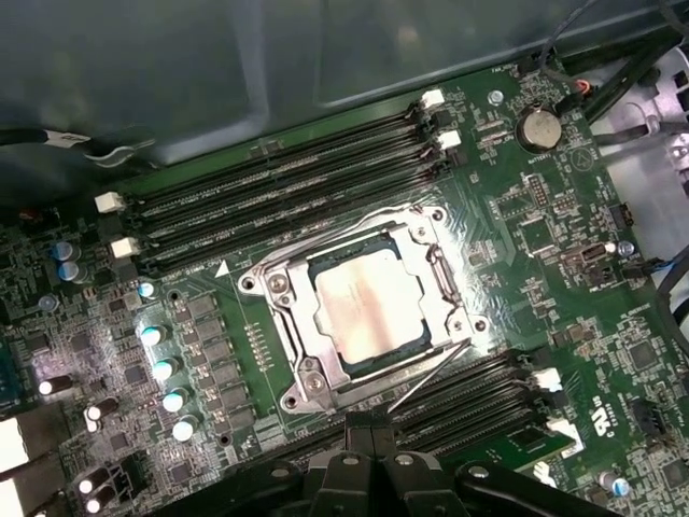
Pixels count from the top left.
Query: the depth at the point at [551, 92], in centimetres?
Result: 22.0 cm
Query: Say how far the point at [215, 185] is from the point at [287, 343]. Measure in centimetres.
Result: 7.7 cm
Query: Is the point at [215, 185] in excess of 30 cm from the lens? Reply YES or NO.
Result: NO
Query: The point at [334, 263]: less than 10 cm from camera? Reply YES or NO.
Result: NO
